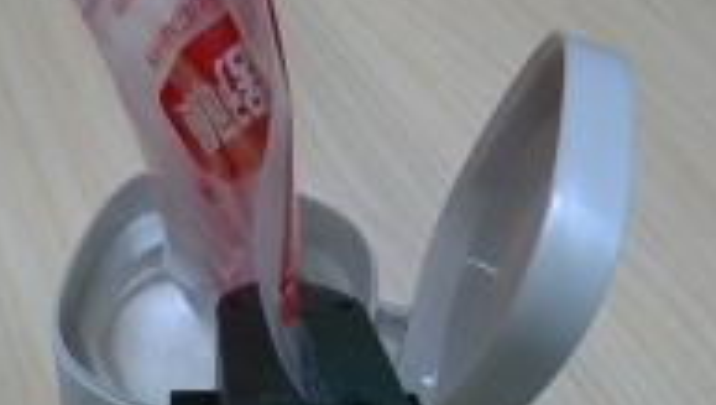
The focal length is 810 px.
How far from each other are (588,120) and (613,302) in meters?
0.238

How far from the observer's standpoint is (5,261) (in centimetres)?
30.1

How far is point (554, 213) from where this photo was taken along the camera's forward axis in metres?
0.120

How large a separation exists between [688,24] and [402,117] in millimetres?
193

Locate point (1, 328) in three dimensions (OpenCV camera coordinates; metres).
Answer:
(-0.133, 0.046, 0.282)

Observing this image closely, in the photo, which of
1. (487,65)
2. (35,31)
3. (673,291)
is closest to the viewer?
(673,291)

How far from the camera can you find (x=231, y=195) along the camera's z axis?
135mm

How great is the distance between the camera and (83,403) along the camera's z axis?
0.572 feet

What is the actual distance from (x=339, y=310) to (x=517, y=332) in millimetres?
26

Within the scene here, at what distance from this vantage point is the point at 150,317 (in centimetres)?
20.7

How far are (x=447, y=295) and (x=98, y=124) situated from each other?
0.715ft

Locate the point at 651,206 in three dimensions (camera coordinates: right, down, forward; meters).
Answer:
(0.130, 0.003, 0.397)

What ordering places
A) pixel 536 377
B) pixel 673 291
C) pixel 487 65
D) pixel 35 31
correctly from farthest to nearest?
pixel 487 65
pixel 35 31
pixel 673 291
pixel 536 377

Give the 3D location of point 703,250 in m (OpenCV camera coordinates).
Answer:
(0.148, 0.023, 0.384)

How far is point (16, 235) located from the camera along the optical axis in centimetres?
31.0

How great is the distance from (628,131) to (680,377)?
0.770ft

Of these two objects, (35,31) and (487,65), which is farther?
(487,65)

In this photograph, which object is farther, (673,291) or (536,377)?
(673,291)

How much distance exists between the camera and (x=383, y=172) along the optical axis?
0.374 m

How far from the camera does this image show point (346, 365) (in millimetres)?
92

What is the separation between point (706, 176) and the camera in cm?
41.6

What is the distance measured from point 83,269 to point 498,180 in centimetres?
10.0
